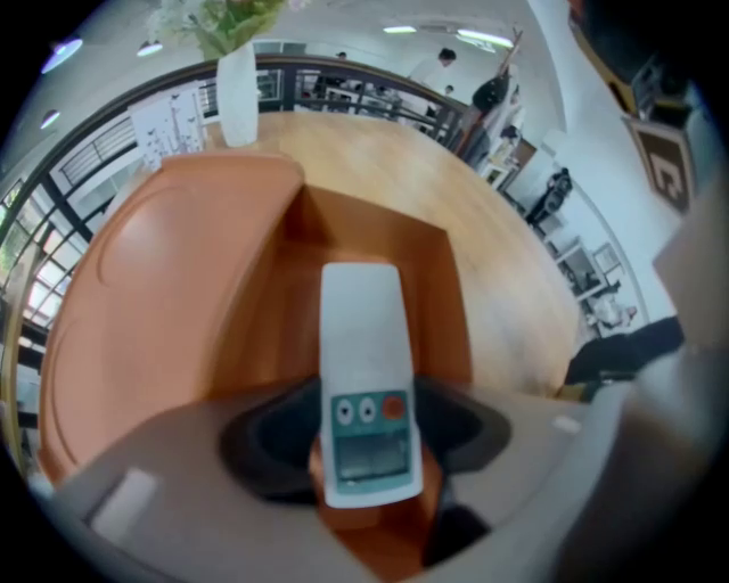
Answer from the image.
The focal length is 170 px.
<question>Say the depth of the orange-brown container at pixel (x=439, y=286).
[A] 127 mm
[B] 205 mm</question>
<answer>A</answer>
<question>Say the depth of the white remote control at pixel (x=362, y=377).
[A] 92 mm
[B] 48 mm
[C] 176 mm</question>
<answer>A</answer>
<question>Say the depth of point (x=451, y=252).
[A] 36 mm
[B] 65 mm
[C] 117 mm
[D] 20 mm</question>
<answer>C</answer>
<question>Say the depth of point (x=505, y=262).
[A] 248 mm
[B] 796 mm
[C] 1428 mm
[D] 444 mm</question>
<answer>A</answer>
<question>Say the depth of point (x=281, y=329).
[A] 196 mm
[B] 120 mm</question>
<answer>B</answer>
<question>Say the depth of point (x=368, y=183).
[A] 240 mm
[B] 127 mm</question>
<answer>A</answer>
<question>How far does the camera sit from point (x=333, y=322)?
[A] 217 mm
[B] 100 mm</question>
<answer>B</answer>
